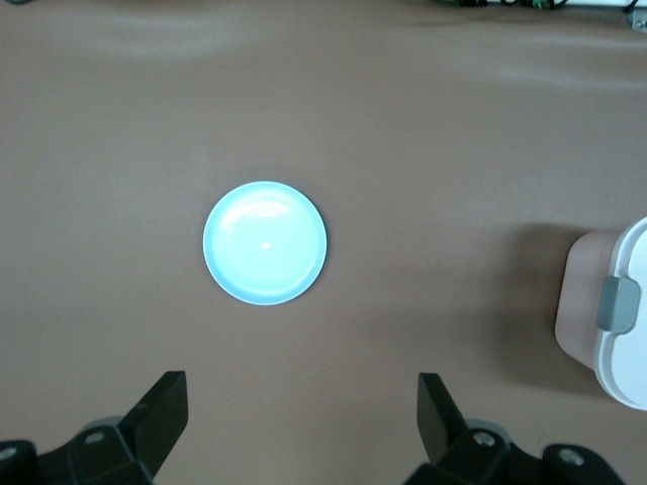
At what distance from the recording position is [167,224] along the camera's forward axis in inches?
23.84

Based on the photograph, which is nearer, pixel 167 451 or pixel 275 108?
pixel 167 451

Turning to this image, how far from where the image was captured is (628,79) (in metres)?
0.594

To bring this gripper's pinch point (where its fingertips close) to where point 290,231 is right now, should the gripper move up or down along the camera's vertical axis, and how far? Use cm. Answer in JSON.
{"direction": "up", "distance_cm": 8.5}

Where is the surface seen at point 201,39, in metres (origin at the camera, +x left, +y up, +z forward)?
(0.191, 0.317, 0.595)

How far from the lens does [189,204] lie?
60.4cm

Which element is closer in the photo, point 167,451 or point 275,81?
point 167,451

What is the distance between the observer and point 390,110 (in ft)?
1.960

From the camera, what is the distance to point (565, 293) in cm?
58.3

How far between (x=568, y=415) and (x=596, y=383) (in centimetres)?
6.8

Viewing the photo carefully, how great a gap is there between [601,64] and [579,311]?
1.247 ft

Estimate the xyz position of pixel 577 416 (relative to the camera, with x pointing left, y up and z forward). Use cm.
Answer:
(-39.8, -27.0, 61.5)

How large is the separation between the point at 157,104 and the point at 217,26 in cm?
15.1

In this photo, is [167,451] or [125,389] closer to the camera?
[167,451]

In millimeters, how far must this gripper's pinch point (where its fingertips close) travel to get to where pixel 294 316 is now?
451

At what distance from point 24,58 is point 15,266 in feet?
1.053

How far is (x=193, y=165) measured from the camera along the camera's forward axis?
60.2 centimetres

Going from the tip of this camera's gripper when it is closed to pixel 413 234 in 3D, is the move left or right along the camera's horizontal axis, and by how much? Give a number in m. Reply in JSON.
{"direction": "right", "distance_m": 0.145}

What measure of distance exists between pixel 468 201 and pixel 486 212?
1.31 inches

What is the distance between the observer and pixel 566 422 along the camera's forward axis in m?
0.616

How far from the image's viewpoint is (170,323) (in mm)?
612

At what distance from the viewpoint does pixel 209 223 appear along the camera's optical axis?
0.587 m

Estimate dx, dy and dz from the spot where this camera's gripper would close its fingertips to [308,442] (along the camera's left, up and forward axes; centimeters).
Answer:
(1.8, -24.8, 45.4)

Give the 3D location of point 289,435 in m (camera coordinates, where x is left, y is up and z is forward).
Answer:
(0.059, -0.300, 0.618)

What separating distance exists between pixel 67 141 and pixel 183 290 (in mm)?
292
